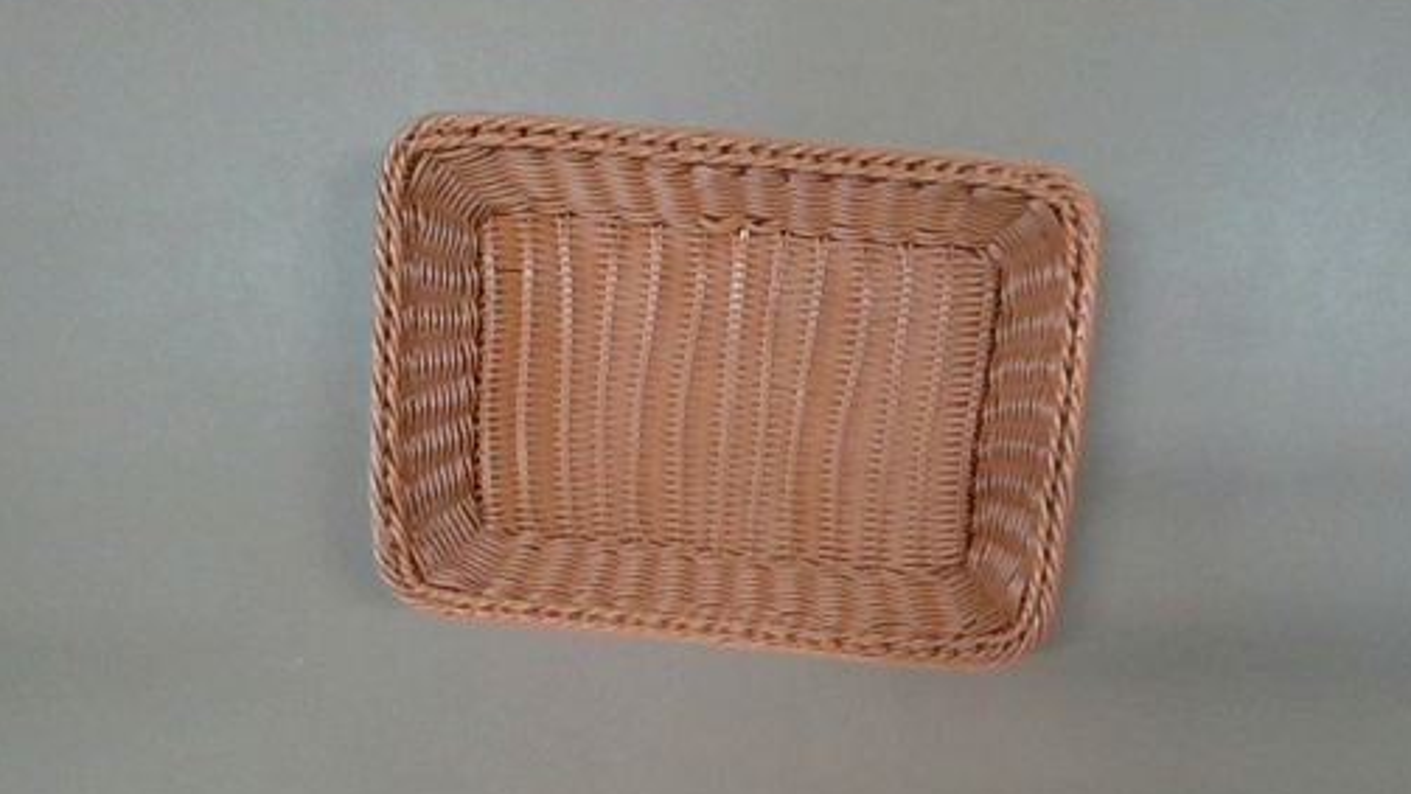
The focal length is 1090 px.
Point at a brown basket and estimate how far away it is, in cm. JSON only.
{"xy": [741, 388], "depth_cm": 58.7}
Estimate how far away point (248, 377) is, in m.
0.596
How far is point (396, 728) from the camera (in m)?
0.630
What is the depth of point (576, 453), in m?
0.596
